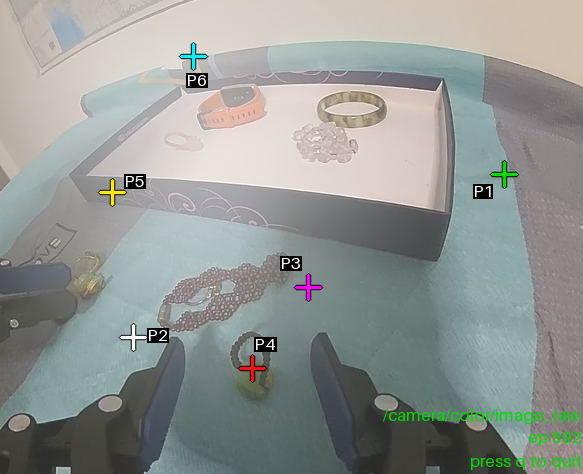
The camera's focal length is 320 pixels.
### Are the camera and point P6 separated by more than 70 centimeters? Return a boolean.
False

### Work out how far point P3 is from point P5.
17.7 centimeters.

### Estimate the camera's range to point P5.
22.2 centimeters.

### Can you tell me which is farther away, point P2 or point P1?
Point P1.

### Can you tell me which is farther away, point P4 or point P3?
Point P3.

